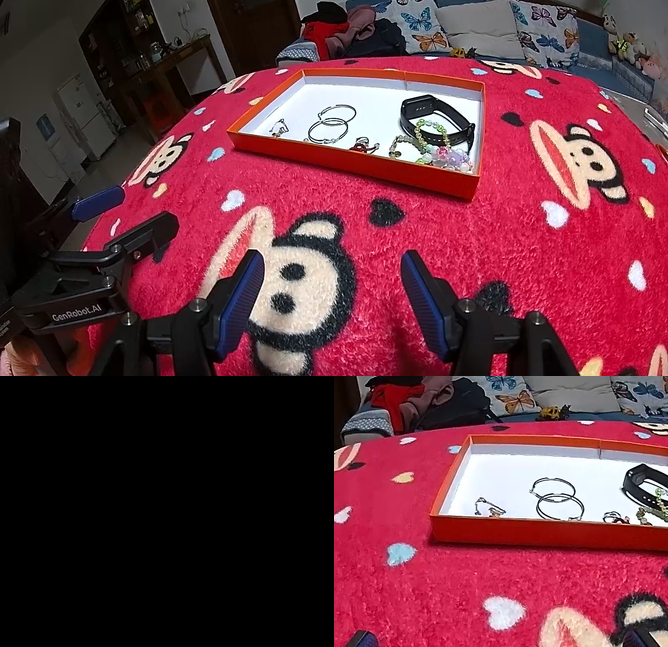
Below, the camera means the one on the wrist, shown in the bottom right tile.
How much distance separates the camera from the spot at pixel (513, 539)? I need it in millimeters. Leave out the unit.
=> 266
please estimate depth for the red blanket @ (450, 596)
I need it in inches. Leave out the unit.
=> 9
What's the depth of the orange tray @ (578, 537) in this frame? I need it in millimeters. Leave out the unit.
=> 256
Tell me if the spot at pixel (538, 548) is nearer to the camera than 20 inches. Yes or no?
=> Yes
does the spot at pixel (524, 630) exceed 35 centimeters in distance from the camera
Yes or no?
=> No
